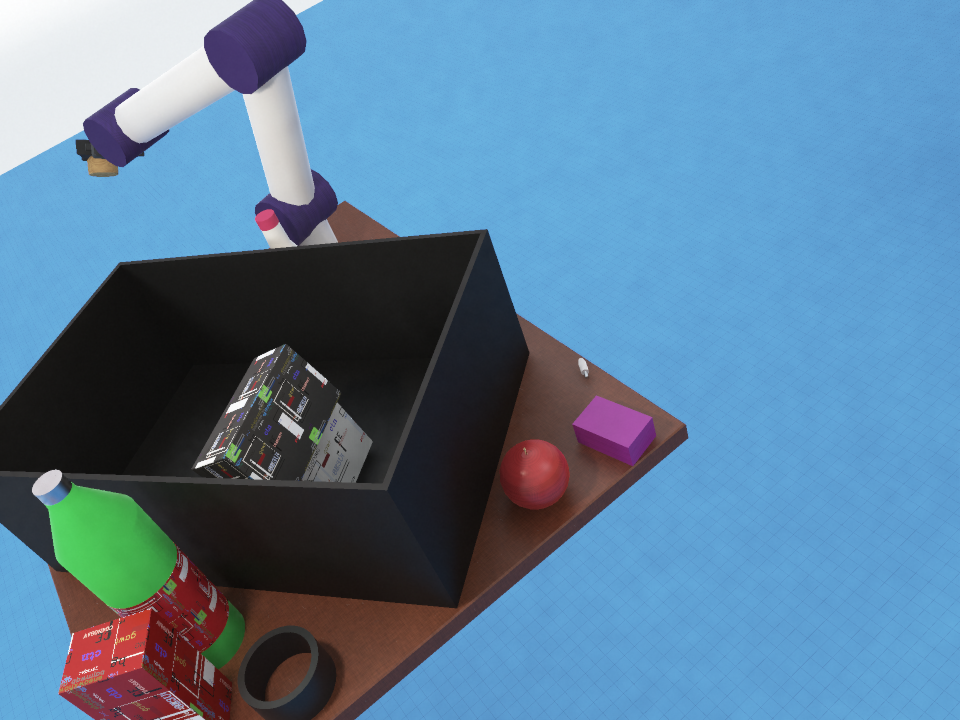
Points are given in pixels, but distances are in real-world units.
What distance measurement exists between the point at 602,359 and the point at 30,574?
171.0 centimetres

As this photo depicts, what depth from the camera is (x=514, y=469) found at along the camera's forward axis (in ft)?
3.081

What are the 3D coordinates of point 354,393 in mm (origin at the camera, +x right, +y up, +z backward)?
(-185, -50, -1218)

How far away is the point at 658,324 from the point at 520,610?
921 millimetres

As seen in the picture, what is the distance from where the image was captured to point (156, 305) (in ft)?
4.249

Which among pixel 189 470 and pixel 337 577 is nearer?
pixel 337 577

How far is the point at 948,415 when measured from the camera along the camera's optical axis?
1.839m

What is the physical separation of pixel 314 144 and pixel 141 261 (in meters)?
2.711

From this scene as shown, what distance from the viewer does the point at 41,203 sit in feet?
13.866

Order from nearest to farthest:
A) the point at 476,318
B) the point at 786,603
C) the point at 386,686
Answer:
the point at 386,686 < the point at 476,318 < the point at 786,603

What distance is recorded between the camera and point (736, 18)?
3.494 meters

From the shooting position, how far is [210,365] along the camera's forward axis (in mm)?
1373

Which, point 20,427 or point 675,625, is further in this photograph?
point 675,625

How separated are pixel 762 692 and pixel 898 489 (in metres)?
0.543

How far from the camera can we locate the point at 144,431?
128.1 centimetres

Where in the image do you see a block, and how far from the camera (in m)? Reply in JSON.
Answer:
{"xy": [614, 430], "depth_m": 0.985}

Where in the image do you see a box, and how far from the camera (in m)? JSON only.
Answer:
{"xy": [142, 673], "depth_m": 0.775}

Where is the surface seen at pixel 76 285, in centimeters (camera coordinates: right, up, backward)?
(-170.1, 31.4, -347.3)

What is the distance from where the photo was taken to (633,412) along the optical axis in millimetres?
996
